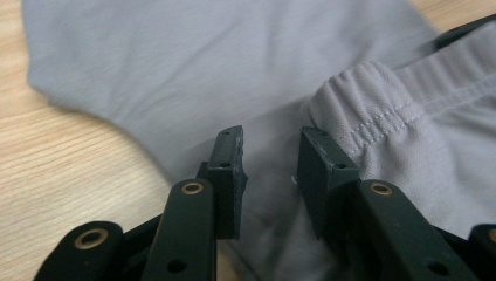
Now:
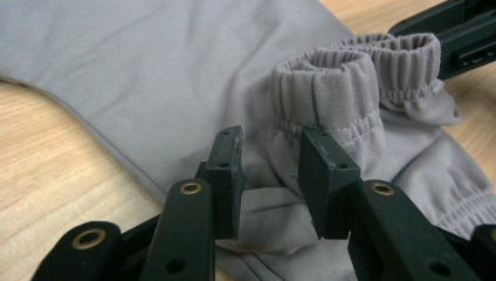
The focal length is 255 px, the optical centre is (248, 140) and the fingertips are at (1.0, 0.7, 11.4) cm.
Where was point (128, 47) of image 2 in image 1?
[206, 77]
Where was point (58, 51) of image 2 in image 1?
[135, 83]
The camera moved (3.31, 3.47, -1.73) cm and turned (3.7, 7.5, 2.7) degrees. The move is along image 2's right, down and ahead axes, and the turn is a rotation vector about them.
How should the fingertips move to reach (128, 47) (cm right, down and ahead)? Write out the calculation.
In image 1: (206, 77)
Lens distortion: small
With the camera's turn undone = (206, 77) rotated by (-3.7, -7.5, -2.7) degrees = (169, 95)
Disparity in y = 95 − 47 = 48 px
Pixels from centre = 95 − 140 = -45 px
Depth = (focal length × move down − pixels from centre × move ahead) ÷ disparity = (255 × 3.47 − (-45) × (-1.73)) ÷ 48 = (884.85 − 77.85) ÷ 48 = 807 ÷ 48 = 16.8 cm
Right of the camera = (x − centre x) × depth ÷ focal length = (128 − 248) × 16.8 ÷ 255 = -7.9 cm
Down from the camera = (y − centre y) × depth ÷ focal length = (47 − 140) × 16.8 ÷ 255 = -6.1 cm
Offset = (right, down, depth) − fingertips = (-7.9, -6.1, 16.8) − (1.0, 0.7, 11.4) = (-8.9, -6.8, 5.4) cm
Between the fingers? no
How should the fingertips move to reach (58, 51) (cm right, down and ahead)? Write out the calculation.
In image 1: (135, 83)
Lens distortion: small
With the camera's turn undone = (135, 83) rotated by (-3.7, -7.5, -2.7) degrees = (92, 103)
Disparity in y = 103 − 51 = 52 px
Pixels from centre = 103 − 140 = -37 px
Depth = (focal length × move down − pixels from centre × move ahead) ÷ disparity = (255 × 3.47 − (-37) × (-1.73)) ÷ 52 = (884.85 − 64.01) ÷ 52 = 820.84 ÷ 52 = 15.8 cm
Right of the camera ≈ -11.9 cm
Down from the camera ≈ -5.6 cm
Offset = (right, down, depth) − fingertips = (-11.9, -5.6, 15.8) − (1.0, 0.7, 11.4) = (-12.9, -6.3, 4.4) cm
Between the fingers? no
